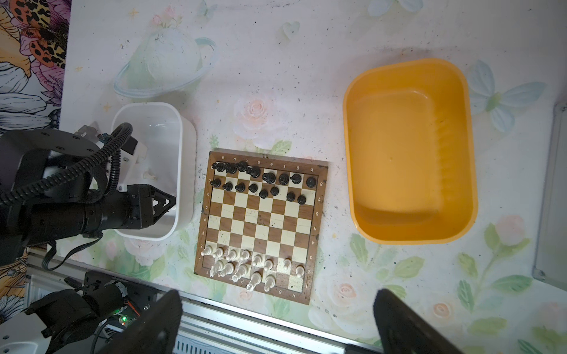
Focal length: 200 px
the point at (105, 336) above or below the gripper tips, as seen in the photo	Below
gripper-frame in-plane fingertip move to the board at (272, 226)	Left by 0.3 inches; down by 5.7 inches
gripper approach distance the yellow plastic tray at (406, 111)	11.7 inches
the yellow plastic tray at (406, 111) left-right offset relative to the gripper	Right by 8.9 inches
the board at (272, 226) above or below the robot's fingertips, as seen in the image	Above
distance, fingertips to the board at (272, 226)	11.1 inches
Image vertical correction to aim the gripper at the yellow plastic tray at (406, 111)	Up
